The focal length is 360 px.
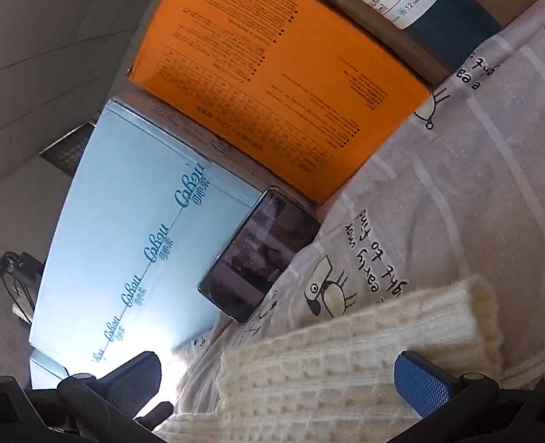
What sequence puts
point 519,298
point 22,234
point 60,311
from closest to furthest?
point 519,298 → point 60,311 → point 22,234

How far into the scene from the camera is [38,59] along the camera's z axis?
2.295 meters

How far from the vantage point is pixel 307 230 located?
386 millimetres

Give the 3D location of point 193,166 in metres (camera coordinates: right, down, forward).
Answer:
(-0.085, -0.060, 0.386)

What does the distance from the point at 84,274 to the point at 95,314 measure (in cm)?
7.0

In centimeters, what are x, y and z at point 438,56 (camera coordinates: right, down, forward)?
(13.0, -13.6, 25.0)

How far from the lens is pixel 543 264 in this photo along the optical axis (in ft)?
0.363

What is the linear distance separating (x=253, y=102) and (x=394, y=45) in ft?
0.525

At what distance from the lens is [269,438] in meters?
0.173

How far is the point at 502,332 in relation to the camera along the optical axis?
10.9 centimetres

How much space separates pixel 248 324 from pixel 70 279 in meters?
0.270

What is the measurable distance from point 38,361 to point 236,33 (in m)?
0.673

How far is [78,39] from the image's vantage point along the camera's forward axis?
2.681m

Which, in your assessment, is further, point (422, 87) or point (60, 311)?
point (60, 311)

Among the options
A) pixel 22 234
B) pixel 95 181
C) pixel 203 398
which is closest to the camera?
pixel 203 398

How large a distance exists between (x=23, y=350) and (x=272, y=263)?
2.514 m

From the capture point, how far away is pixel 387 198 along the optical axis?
20.8cm

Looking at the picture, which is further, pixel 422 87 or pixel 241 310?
pixel 241 310

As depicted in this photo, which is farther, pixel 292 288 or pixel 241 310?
pixel 241 310

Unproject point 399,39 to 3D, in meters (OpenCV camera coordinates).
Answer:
(0.117, -0.175, 0.301)

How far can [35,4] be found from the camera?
5.887 ft

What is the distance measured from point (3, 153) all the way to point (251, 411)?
343.3 centimetres

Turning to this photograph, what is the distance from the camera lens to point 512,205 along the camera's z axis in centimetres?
14.3
